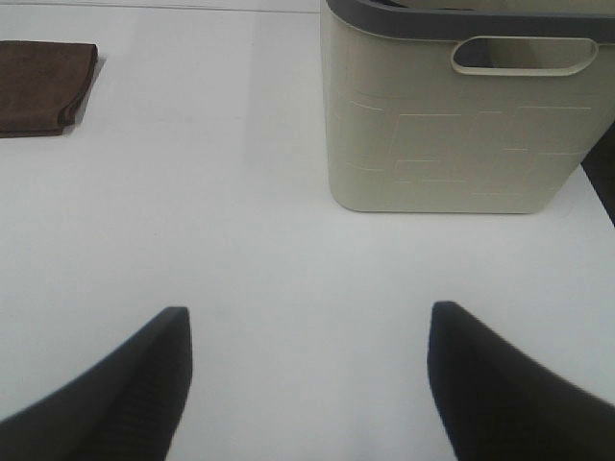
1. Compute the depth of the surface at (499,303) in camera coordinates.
Somewhere near 39.6 centimeters.
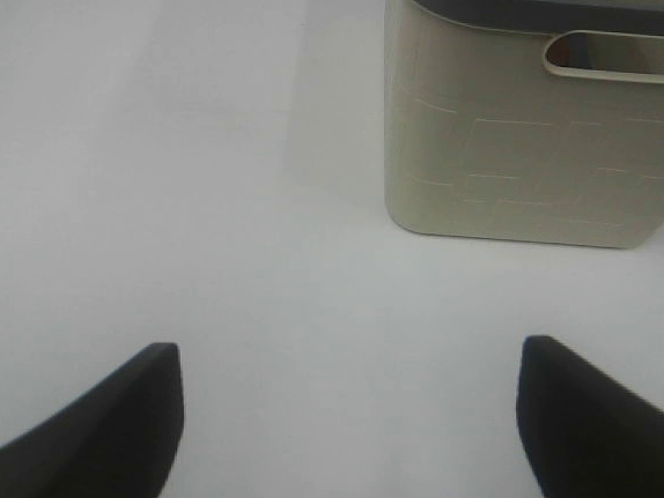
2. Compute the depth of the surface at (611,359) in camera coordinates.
Somewhere near 39.0 centimeters.
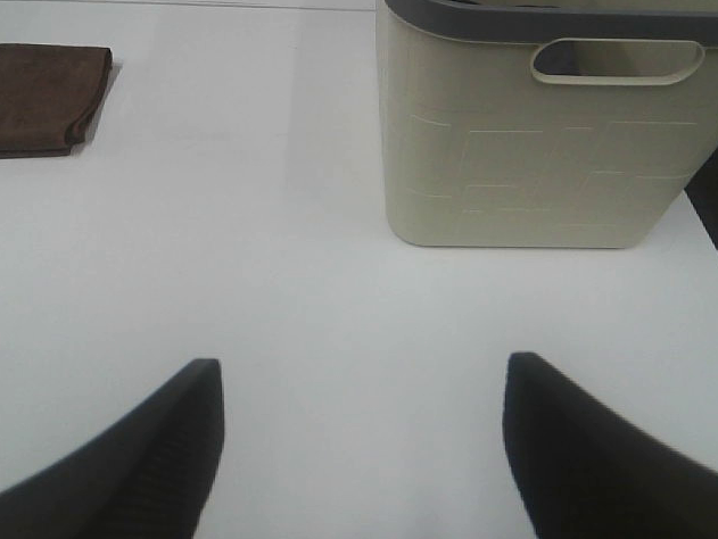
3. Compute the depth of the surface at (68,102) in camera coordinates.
Somewhere near 52.3 centimeters.
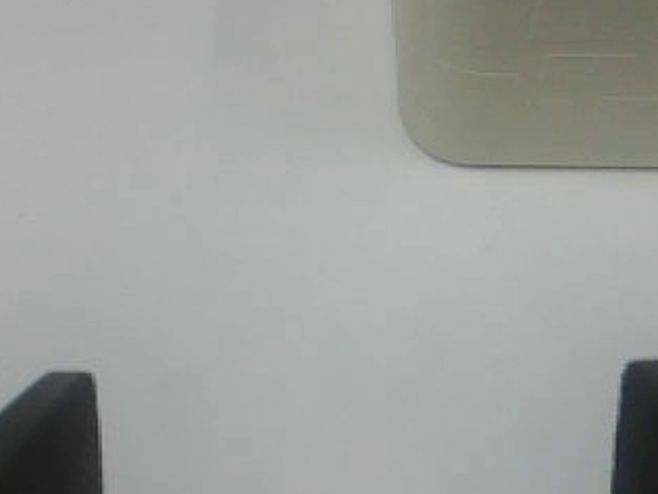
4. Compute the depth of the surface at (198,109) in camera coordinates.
Somewhere near 46.6 centimeters.
